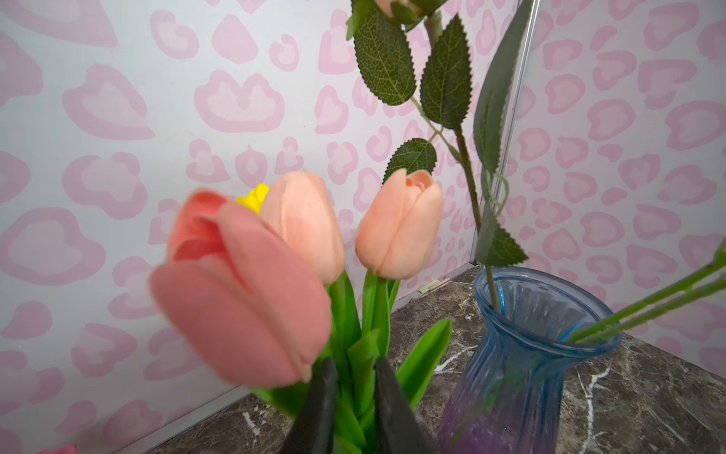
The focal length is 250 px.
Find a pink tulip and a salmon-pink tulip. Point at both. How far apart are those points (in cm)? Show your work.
Pink tulip: at (298, 202), depth ≈ 8.5 cm
Salmon-pink tulip: at (402, 220), depth ≈ 9.7 cm
Offset across the image ≈ 3.7 cm
Depth offset = 9.7 − 8.5 = 1.2 cm
Total distance = √(offset across the image² + depth offset²) = √(3.7² + 1.2²) = 3.9 cm
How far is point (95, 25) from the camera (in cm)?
22.4
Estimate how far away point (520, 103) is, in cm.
60.2
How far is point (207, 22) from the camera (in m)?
0.269
